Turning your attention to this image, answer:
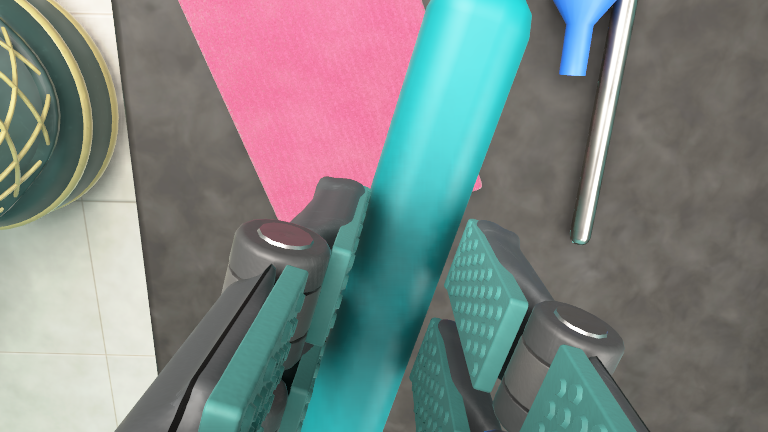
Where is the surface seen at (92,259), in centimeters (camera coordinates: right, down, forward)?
(-77.1, 11.5, 140.4)

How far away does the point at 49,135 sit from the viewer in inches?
42.11

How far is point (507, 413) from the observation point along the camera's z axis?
0.092m

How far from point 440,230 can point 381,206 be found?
0.016 metres

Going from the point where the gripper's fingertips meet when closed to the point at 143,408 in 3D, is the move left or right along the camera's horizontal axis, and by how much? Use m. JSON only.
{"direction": "left", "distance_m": 0.025}

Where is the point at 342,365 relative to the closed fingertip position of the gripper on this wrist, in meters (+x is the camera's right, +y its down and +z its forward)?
(-0.013, 0.017, 0.022)

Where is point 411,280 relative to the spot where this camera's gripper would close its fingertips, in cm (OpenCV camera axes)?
(0.6, -0.8, 1.3)

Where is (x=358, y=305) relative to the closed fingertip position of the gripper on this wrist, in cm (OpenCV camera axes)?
(-0.9, -0.1, 1.6)

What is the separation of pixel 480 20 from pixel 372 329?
0.082 meters

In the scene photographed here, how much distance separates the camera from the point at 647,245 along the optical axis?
0.588 m

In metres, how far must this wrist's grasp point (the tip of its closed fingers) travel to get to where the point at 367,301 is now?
0.016

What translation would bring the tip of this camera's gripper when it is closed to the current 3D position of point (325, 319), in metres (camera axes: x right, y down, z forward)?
(-0.012, -0.006, -0.031)

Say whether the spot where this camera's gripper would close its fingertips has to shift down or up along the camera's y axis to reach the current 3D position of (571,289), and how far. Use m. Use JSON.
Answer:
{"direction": "down", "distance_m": 0.059}

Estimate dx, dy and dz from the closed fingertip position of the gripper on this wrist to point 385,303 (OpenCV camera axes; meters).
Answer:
(-0.001, -0.001, 0.015)

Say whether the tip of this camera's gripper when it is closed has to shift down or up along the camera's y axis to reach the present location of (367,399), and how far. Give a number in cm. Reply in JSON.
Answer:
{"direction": "down", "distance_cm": 2.7}

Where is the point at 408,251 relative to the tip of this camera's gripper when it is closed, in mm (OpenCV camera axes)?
(5, -16, 10)

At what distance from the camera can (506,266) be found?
0.356 feet

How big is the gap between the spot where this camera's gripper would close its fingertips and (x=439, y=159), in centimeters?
4.0

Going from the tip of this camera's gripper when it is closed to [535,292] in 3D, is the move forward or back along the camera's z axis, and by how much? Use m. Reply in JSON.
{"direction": "back", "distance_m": 0.026}
